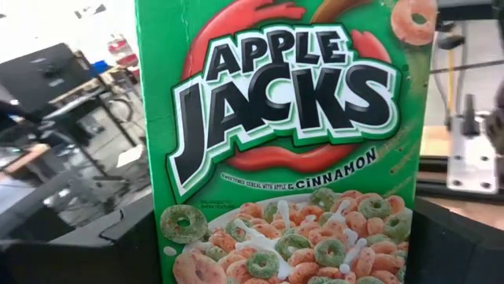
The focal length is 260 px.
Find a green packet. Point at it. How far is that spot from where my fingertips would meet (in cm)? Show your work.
Where the fingertips would meet: pixel (277, 188), depth ≈ 11.0 cm
Green packet: pixel (284, 82), depth ≈ 6.9 cm
Ahead = object depth - fingertip depth = 6.9 - 11.0 = -4.1 cm
Right of the fingertips ≈ -0.2 cm
Down from the fingertips ≈ -3.6 cm
Straight-line distance = √(ahead² + right² + down²) = √((-4.1)² + (-0.2)² + (-3.6)²) = 5.5 cm
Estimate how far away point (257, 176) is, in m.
0.072
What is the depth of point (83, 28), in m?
4.438
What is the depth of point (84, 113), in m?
2.662
